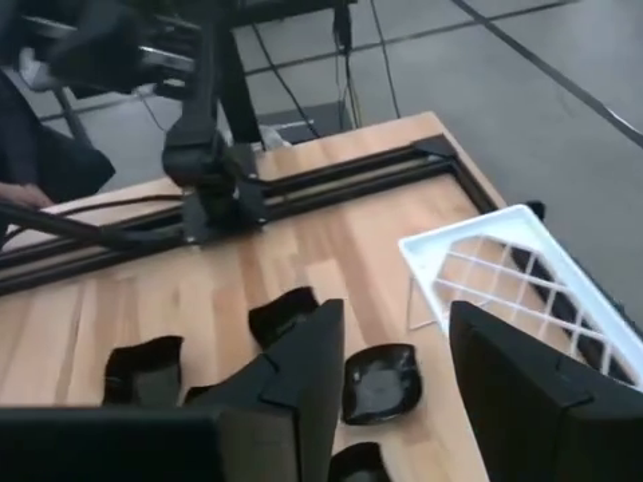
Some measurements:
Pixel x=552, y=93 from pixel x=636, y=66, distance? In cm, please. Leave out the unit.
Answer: 55.5
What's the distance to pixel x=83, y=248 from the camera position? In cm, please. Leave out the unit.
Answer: 67.2
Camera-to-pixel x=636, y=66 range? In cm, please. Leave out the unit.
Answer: 220.5
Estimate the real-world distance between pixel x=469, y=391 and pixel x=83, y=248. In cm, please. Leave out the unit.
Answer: 69.6
